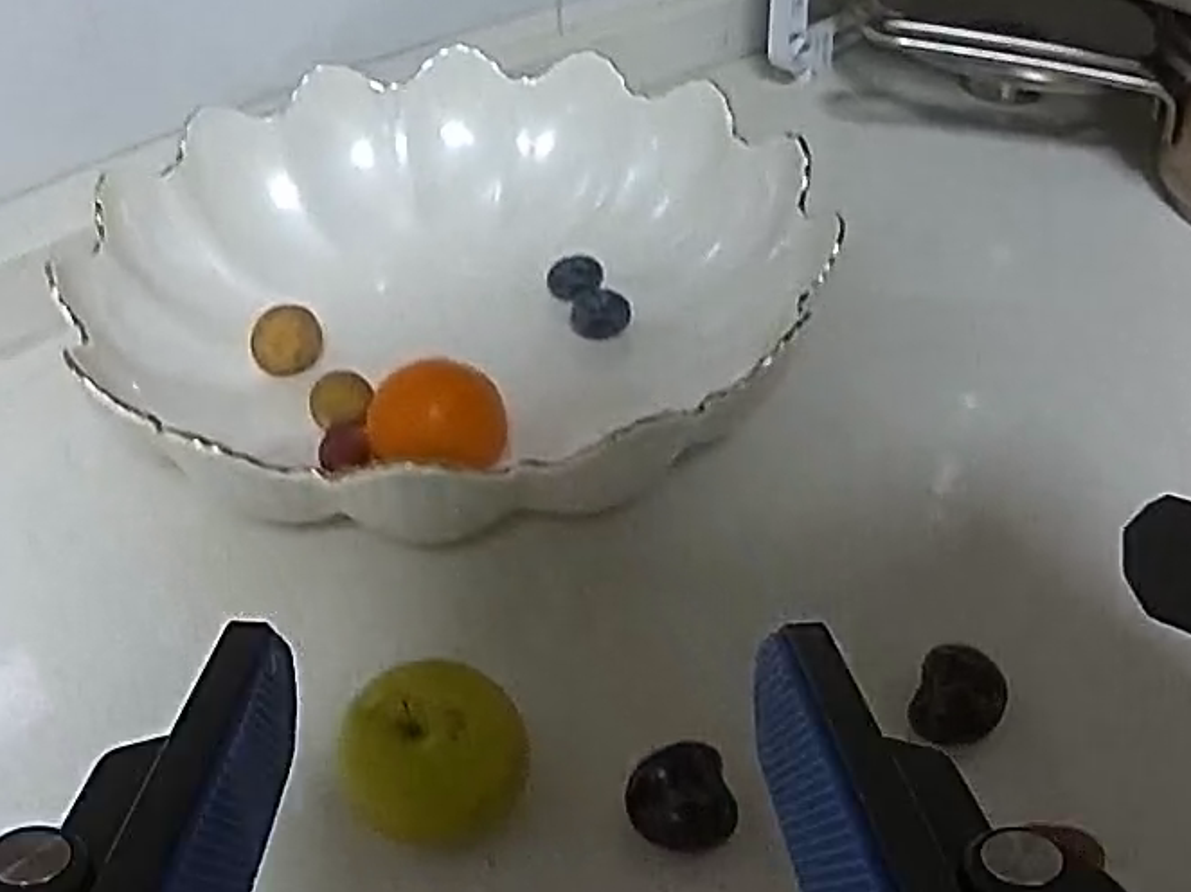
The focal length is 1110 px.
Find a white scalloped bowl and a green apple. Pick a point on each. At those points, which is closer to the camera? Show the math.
White scalloped bowl: pixel (411, 211), depth ≈ 50.0 cm
Green apple: pixel (430, 747), depth ≈ 25.3 cm
Comparison: 25.3 < 50.0
Answer: green apple
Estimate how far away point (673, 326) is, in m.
0.423
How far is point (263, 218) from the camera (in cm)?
47.6
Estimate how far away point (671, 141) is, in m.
0.468
